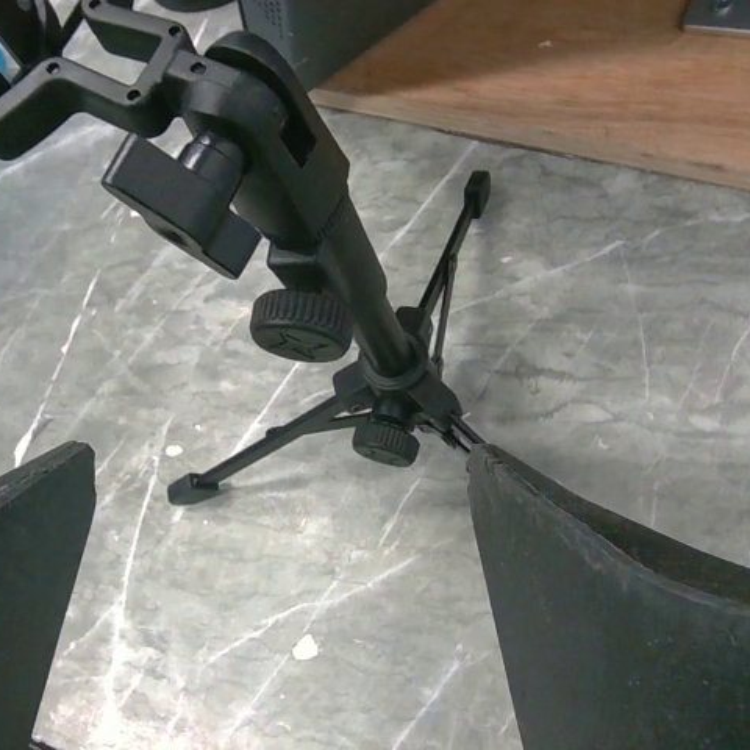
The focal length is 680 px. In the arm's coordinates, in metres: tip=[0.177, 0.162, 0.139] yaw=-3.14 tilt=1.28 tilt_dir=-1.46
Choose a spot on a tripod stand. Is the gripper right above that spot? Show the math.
Tripod stand: at (367, 380)
Going straight down, the gripper lands at: (403, 542)
Offset right in the picture: about 0.006 m, ignoring height (the point only appears left of the landing spot because of the viewpoint)
Offset up in the picture: about 0.041 m
Picture right, in the arm's axes = (cos(yaw), sin(yaw)) = (cos(-3.14), sin(-3.14)) = (-1.000, -0.002)
Picture up, in the arm's axes = (-sin(yaw), cos(yaw)) = (0.002, -1.000)
Move = offset right * picture right + offset up * picture up = 0.006 * (-1.000, -0.002) + 0.041 * (0.002, -1.000) = (-0.006, -0.041) m
Goal = tip + move = (0.177, 0.162) + (-0.006, -0.041) = (0.171, 0.121) m
Length of the move = sqrt((-0.006)^2 + (-0.041)^2) = 0.041 m
Lined up (within 0.02 m)? 0.041 >= 0.02, so no
